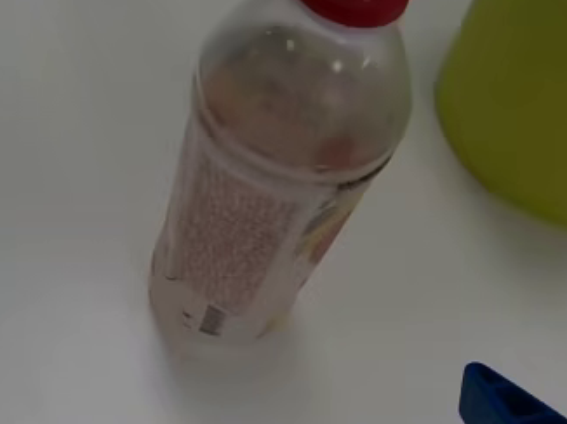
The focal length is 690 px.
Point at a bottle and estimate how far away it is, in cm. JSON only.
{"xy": [289, 113], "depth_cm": 18.5}
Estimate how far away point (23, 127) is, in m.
0.353
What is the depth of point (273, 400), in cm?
30.3
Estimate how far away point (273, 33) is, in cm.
18.0
